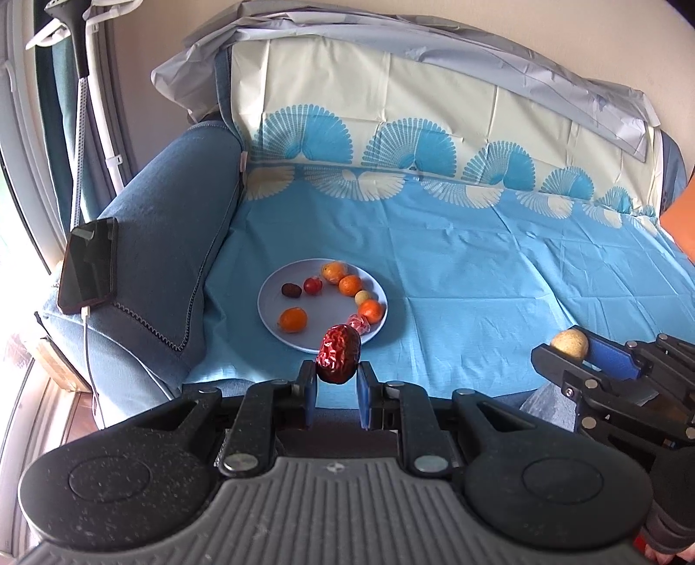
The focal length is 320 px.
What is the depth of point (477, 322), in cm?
50.1
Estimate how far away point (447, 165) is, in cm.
82.6
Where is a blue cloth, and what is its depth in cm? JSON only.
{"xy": [500, 270], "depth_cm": 60.2}
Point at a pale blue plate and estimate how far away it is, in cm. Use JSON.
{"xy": [270, 300], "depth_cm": 48.9}
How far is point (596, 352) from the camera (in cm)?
14.5
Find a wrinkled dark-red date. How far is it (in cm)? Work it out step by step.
Pixel: (339, 360)
Endpoints: (333, 384), (343, 324)
Size in the image = sqrt((343 - 333)^2 + (384 - 324)^2) = 61 px
Physical size: about 2.8 cm
Depth = focal length * physical size / size in the image = 320 * 2.8 / 61 = 14.7 cm
